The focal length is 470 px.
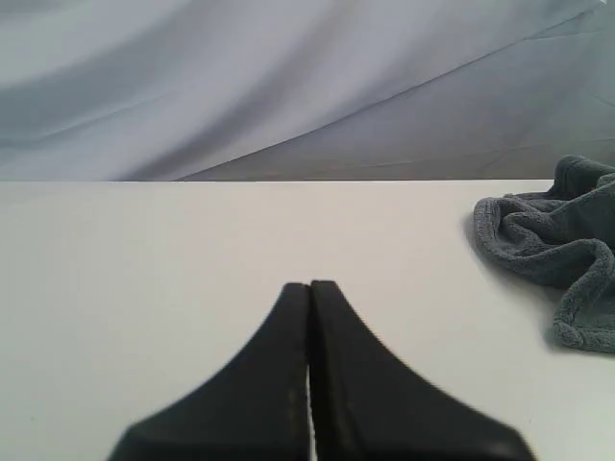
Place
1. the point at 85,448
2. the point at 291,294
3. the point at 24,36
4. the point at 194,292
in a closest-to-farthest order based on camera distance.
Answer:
the point at 291,294 → the point at 85,448 → the point at 194,292 → the point at 24,36

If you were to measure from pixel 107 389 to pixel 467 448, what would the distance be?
0.366 metres

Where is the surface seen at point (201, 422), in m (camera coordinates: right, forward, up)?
(-0.013, 0.057, -0.026)

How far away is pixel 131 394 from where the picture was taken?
1.155 feet

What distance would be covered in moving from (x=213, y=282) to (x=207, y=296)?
21mm

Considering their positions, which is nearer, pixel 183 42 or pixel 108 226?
pixel 108 226

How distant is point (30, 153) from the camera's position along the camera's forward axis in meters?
0.951

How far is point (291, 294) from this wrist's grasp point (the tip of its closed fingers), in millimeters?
19

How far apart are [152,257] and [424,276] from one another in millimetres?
289

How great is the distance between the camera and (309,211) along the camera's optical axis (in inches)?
23.76

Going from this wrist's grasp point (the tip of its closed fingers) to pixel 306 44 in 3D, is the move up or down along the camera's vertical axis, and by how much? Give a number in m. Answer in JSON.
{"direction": "up", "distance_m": 0.319}

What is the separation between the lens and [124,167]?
960 millimetres

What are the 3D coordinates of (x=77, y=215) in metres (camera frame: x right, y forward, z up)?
(-0.293, 0.611, -0.008)

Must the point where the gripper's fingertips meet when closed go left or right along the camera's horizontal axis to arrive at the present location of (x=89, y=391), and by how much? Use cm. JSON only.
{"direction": "left", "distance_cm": 16.3}

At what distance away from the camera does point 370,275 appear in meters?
0.478

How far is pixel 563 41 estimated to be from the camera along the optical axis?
2.938 feet

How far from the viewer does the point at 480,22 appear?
86.8 cm

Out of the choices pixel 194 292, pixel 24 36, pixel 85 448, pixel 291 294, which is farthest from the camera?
pixel 24 36

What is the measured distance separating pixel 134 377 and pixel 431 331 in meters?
0.243

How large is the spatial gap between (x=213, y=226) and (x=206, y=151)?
408mm

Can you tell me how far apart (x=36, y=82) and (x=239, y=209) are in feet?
1.684

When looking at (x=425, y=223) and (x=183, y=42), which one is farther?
(x=183, y=42)

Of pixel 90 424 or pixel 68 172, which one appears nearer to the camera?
pixel 90 424

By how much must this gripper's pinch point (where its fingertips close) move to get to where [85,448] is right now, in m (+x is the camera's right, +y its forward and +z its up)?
(-0.147, 0.194, -0.125)

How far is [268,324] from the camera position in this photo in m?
0.092

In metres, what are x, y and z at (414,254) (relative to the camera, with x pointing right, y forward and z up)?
(0.117, 0.510, -0.048)

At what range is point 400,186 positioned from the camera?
0.666 meters
